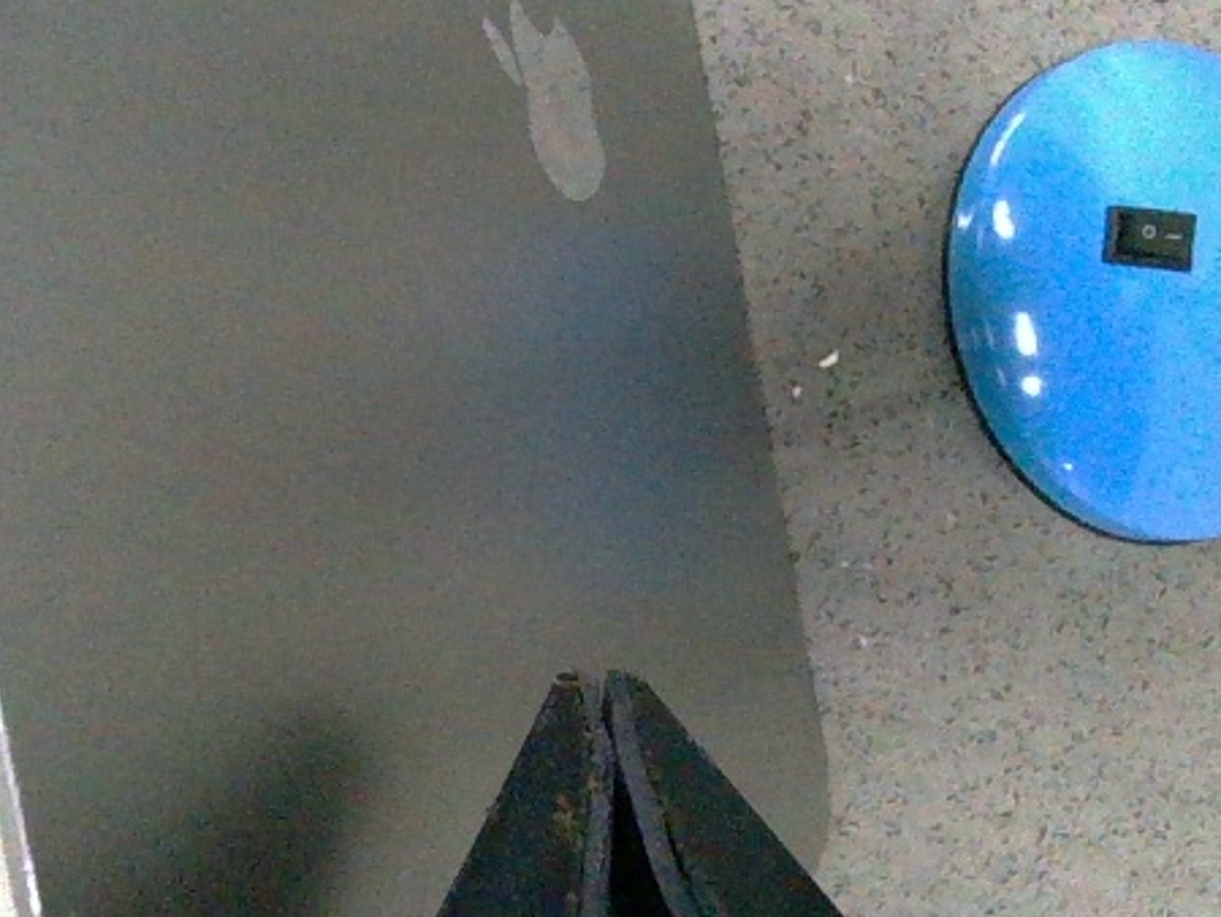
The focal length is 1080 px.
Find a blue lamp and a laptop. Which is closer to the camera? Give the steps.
Blue lamp: pixel (1146, 256), depth ≈ 26.5 cm
Laptop: pixel (223, 302), depth ≈ 10.6 cm
Comparison: 10.6 < 26.5
Answer: laptop
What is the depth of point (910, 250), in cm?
28.4
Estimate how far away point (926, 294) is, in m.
0.285
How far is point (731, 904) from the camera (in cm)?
7.0
